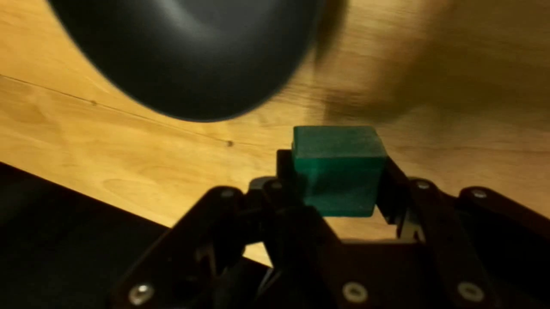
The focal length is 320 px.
> bowl visible? Reply YES or NO.
YES.
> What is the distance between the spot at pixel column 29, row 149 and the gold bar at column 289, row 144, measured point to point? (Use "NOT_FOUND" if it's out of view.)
NOT_FOUND
